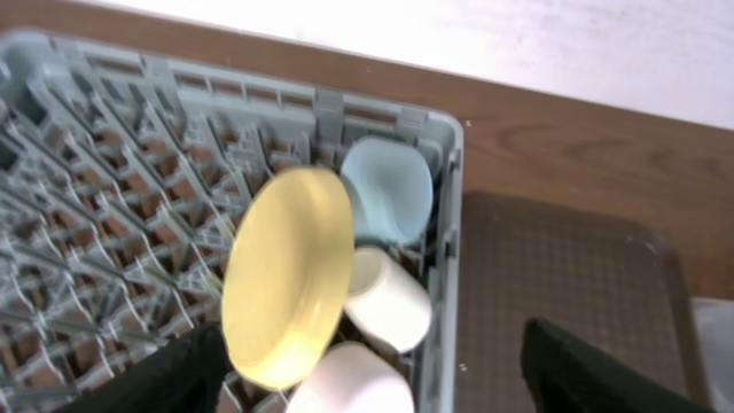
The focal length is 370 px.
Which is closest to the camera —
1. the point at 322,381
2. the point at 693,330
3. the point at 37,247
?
the point at 322,381

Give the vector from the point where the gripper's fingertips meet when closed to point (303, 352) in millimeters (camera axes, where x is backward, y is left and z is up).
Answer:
(-146, 42, -61)

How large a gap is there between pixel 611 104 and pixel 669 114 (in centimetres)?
9.8

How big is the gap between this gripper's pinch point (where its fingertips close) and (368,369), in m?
0.207

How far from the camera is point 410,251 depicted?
0.425 m

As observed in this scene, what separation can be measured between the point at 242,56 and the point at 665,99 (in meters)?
0.643

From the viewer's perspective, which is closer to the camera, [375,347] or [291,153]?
[375,347]

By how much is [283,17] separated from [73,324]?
0.441m

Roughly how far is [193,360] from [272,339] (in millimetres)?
180

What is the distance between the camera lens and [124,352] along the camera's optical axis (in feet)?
1.149

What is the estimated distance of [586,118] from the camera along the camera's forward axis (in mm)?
572

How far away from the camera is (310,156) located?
1.522 ft

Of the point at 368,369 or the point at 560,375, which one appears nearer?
the point at 560,375

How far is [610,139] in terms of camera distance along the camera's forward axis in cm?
56.0

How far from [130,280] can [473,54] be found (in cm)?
51.7

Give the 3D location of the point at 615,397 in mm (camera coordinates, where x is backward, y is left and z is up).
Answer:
(-67, -45, -35)

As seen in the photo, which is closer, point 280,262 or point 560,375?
point 560,375

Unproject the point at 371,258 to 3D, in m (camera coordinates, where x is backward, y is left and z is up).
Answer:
(-0.321, -0.001, -0.044)

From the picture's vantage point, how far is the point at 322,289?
0.240 metres

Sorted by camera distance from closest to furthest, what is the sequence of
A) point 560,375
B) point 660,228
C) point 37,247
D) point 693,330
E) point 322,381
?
point 560,375 → point 322,381 → point 37,247 → point 693,330 → point 660,228

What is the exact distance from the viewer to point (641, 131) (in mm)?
576

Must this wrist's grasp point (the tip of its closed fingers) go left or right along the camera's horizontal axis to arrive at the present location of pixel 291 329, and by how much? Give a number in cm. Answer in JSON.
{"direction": "left", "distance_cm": 4.9}

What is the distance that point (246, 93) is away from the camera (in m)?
0.414

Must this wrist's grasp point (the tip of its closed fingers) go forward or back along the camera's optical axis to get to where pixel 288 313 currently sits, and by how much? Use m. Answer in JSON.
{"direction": "forward", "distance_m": 0.155}

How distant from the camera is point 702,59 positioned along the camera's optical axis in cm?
50.3

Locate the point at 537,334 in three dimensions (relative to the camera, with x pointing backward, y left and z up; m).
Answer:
(-0.096, -0.044, -0.033)

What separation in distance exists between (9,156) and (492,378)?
0.573 m
